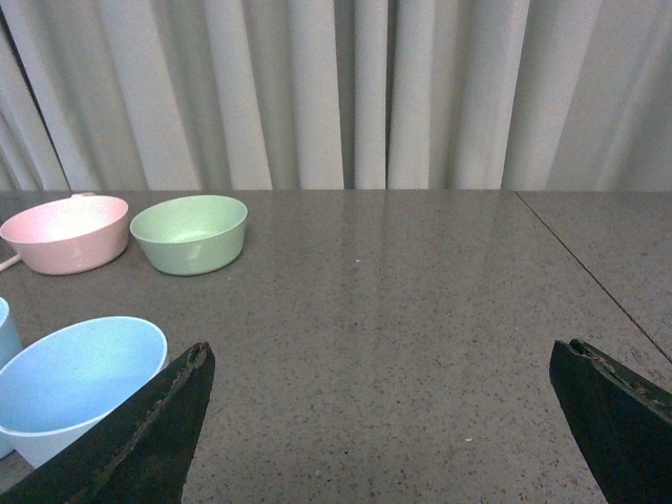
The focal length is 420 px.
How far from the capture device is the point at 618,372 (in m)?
0.083

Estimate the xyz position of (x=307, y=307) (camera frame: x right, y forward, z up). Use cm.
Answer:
(-2.7, 37.7, -4.5)

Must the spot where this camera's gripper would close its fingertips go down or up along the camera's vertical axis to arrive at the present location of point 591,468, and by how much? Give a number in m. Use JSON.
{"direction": "down", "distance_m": 0.022}

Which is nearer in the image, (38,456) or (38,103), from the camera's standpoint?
(38,456)

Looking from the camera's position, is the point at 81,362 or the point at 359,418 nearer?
the point at 81,362

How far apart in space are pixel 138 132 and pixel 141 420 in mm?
631

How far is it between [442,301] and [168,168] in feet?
1.538

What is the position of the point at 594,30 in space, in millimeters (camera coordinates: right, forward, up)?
(333, 534, 292)

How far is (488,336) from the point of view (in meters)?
0.339

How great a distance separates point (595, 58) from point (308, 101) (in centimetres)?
38.9

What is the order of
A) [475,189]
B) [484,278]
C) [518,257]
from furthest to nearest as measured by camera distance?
1. [475,189]
2. [518,257]
3. [484,278]

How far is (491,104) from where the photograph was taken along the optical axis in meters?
0.570

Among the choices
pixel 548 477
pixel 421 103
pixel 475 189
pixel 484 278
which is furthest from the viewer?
pixel 475 189

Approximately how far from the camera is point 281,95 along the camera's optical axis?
596 millimetres

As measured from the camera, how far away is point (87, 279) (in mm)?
424

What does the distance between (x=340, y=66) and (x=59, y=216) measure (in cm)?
40.2

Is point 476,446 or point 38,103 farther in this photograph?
point 38,103

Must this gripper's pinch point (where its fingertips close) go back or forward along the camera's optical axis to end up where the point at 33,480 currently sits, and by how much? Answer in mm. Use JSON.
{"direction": "back", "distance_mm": 41}

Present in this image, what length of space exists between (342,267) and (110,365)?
0.244 metres

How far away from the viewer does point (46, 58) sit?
1.853ft

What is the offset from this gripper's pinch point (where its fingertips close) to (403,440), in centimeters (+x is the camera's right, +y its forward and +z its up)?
(3.3, 15.5, -9.0)

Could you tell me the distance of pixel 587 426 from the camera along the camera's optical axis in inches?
3.44

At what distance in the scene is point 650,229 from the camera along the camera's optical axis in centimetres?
50.4

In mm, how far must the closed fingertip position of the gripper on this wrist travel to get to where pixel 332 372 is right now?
216

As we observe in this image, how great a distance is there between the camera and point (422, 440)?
0.256 metres

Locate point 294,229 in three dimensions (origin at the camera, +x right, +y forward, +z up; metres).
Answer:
(-0.052, 0.516, 0.034)

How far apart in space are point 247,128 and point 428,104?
0.843ft
